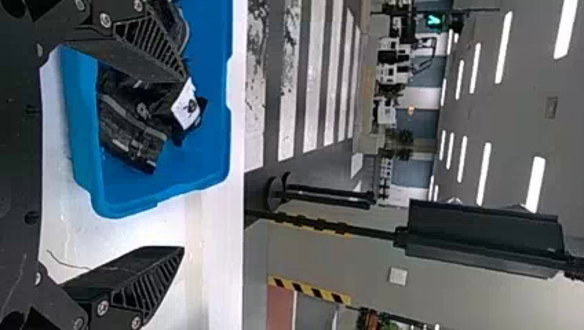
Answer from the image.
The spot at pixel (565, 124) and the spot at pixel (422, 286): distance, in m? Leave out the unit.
2.48
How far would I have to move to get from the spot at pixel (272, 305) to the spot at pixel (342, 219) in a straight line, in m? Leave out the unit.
1.23
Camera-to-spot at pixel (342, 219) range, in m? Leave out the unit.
2.69
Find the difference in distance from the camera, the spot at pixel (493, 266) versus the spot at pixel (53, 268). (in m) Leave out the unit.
1.27
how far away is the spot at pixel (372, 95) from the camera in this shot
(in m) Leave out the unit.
7.65
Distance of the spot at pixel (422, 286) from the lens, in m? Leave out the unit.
2.36
